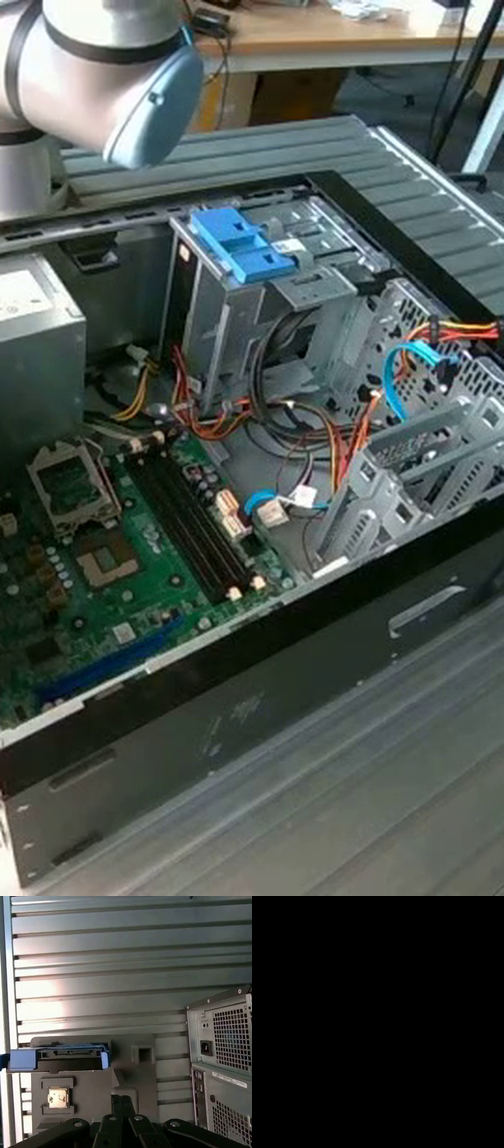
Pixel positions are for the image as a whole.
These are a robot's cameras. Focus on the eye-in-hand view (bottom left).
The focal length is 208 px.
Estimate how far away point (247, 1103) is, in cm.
22.3
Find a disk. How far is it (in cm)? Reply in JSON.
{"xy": [58, 1053], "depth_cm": 21.6}
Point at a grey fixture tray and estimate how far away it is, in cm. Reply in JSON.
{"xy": [138, 1074], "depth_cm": 36.6}
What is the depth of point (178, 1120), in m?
0.109
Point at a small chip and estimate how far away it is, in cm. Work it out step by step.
Position in the image: (58, 1098)
Edge pixels: (47, 1097), (69, 1097)
Apparent size = 69 - 47 = 22 px
Real size ≈ 3.5 cm
Depth = focal length × real size / apparent size = 208 × 3.5 / 22 = 33.1 cm
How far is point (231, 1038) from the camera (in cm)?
26.7
